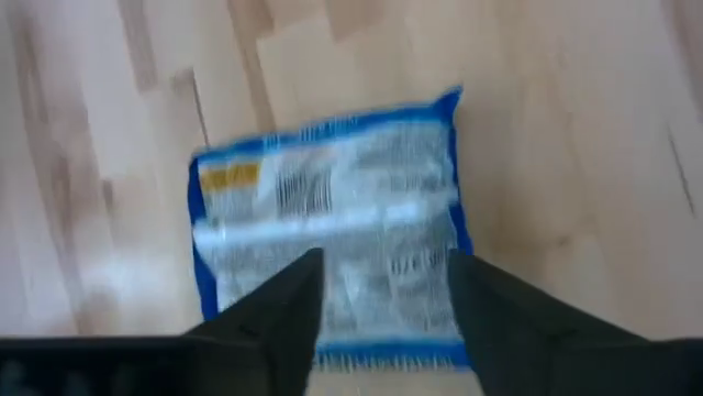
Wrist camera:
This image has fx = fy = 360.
Find the depth of the blue Maruchan noodle packet. Roughly is fine. It's about 0.18 m away.
So is the blue Maruchan noodle packet left of the fingers, or right of them? That's left.
